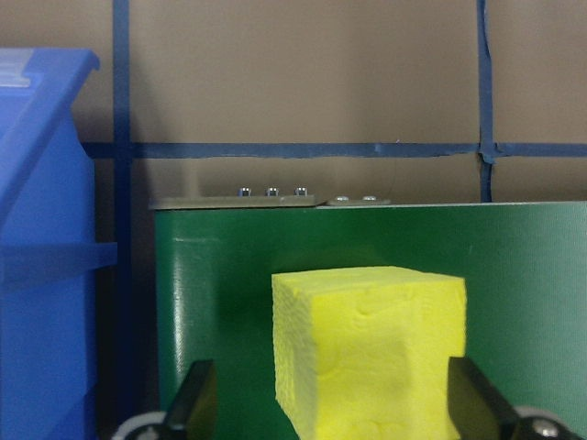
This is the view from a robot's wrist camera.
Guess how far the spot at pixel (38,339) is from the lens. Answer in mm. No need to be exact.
The camera is 167mm from the spot at pixel (38,339).
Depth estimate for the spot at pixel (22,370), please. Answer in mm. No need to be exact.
Maybe 152mm.
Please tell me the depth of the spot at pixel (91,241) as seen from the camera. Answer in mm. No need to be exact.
Roughly 247mm from the viewpoint.
